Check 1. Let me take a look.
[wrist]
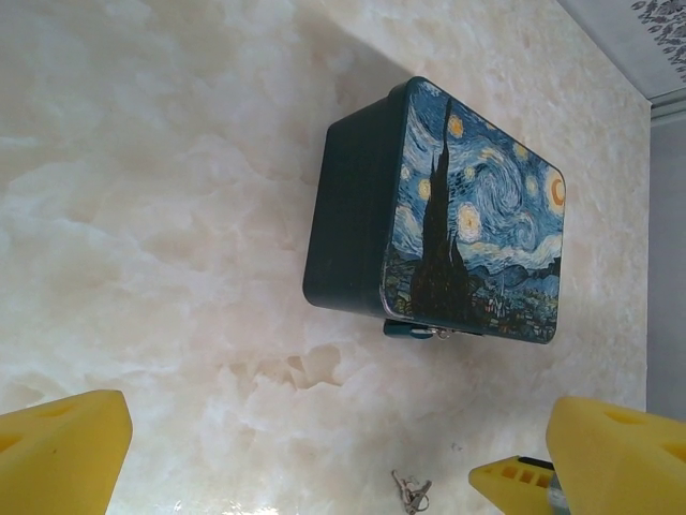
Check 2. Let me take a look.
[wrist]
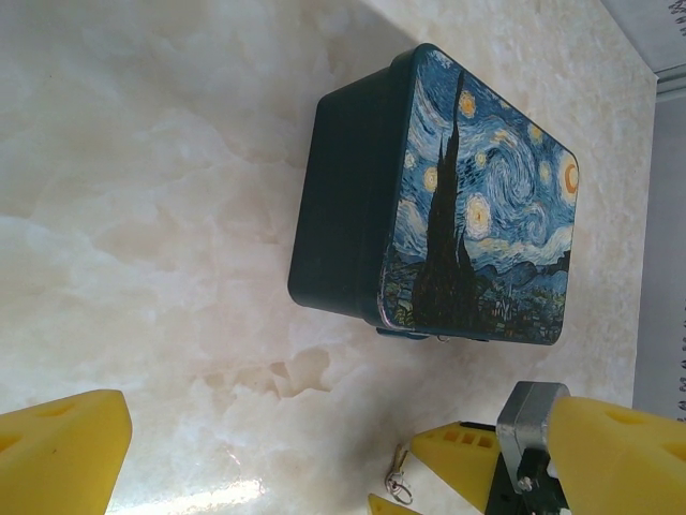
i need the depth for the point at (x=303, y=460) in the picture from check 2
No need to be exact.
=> 241 millimetres
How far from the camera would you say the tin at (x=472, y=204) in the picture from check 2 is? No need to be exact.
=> 209 millimetres
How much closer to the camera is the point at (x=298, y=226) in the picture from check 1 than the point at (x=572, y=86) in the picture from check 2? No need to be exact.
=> 188 millimetres
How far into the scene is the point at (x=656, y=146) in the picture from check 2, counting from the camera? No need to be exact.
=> 686 millimetres
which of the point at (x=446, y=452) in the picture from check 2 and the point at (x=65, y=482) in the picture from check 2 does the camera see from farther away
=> the point at (x=446, y=452) in the picture from check 2
